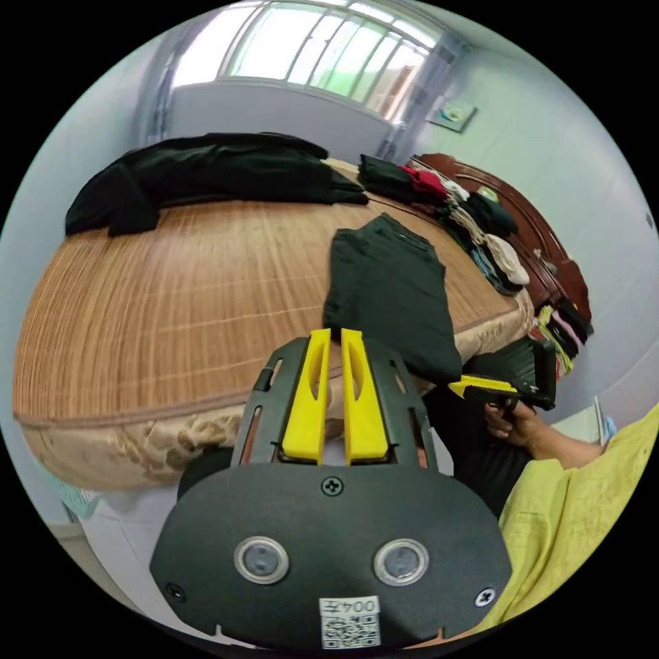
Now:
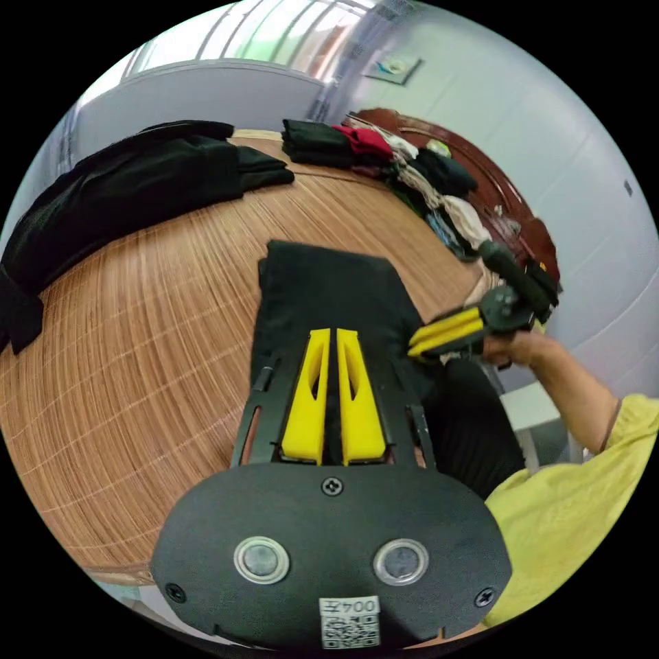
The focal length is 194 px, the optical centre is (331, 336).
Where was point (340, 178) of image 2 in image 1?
[402, 209]
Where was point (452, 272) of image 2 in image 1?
[489, 296]
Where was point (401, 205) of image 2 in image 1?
[450, 239]
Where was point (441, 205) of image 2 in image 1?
[484, 242]
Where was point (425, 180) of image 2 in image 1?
[473, 220]
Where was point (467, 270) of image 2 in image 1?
[503, 299]
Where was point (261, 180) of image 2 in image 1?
[345, 197]
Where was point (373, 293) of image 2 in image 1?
[422, 275]
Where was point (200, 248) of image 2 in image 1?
[306, 224]
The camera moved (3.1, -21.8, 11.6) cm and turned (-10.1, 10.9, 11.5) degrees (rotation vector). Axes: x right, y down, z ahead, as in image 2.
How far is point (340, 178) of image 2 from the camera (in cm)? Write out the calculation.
In image 1: (402, 209)
Lens distortion: too large to triangulate
Depth by eye ≈ 82.4 cm
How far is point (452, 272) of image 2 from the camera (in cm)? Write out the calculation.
In image 1: (489, 296)
Lens distortion: too large to triangulate
Depth by eye ≈ 80.1 cm
